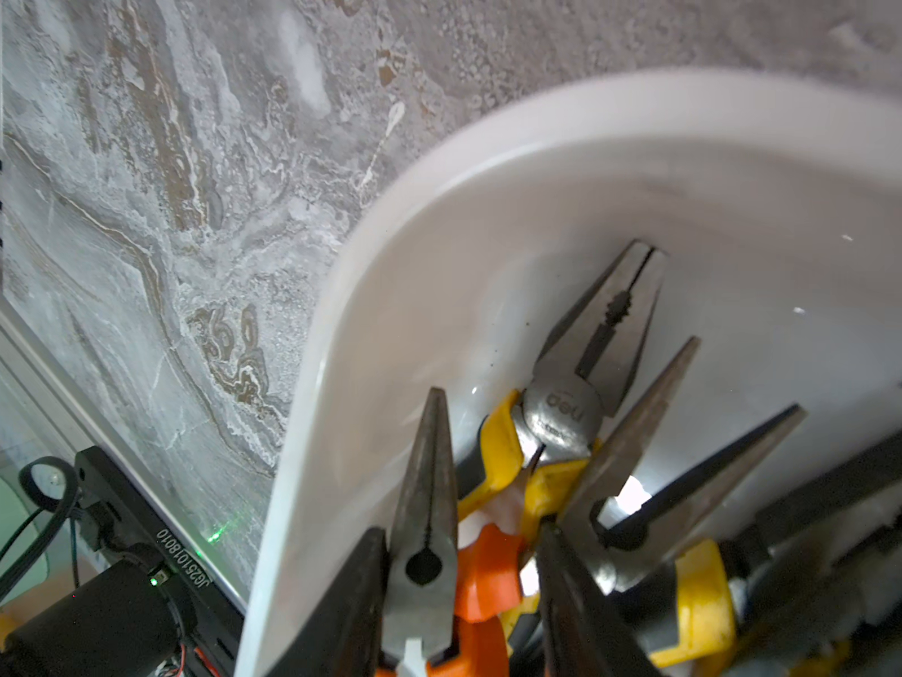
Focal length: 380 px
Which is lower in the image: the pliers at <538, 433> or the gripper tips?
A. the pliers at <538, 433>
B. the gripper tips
B. the gripper tips
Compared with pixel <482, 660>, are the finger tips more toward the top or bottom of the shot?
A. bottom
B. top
B. top
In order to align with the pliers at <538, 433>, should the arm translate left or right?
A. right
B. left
A. right
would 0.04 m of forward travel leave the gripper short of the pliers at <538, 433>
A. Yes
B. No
B. No
